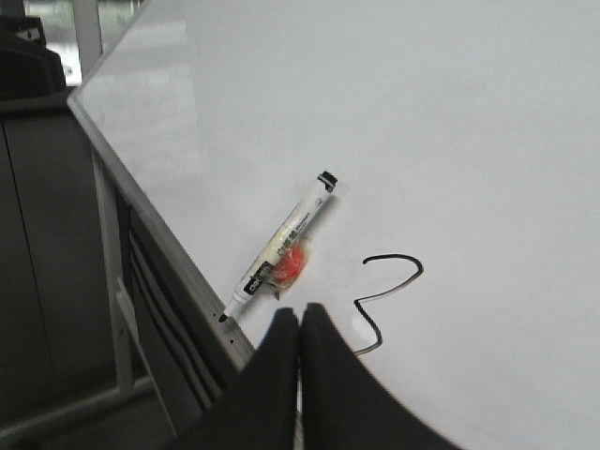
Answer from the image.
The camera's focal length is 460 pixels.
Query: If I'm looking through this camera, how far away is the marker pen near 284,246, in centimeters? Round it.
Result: 34 cm
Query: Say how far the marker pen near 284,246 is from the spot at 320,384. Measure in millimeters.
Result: 259 mm
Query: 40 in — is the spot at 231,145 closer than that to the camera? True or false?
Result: true
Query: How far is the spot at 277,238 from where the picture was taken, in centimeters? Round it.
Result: 34 cm
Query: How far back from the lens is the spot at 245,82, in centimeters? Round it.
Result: 50 cm
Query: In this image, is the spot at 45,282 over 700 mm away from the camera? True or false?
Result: true
